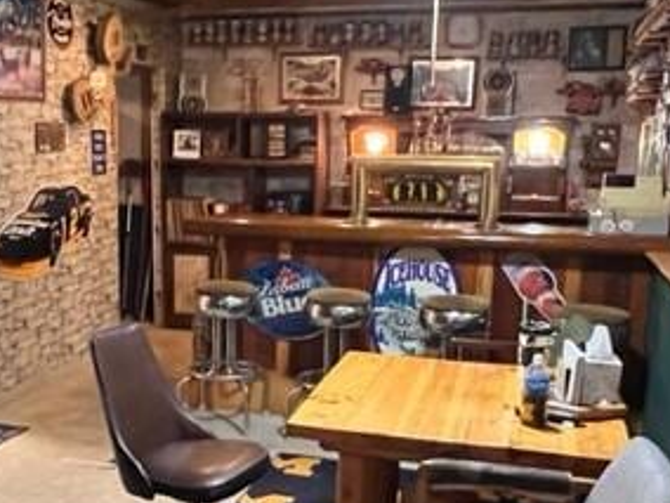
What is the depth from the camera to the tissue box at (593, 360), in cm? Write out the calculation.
Edges: (598, 324), (598, 406)
Real size across the view ≈ 26.3 cm
Size in pixels = 406 - 324 = 82 px
Focal length ≈ 880 px
Depth = focal length * real size / size in pixels = 880 * 26.3 / 82 = 282.2 cm
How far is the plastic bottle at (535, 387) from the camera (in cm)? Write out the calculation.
Edges: (540, 354), (531, 426)
Real size across the view ≈ 22.7 cm
Size in pixels = sqrt((540 - 531)^2 + (426 - 354)^2) = 73 px
Depth = focal length * real size / size in pixels = 880 * 22.7 / 73 = 273.6 cm
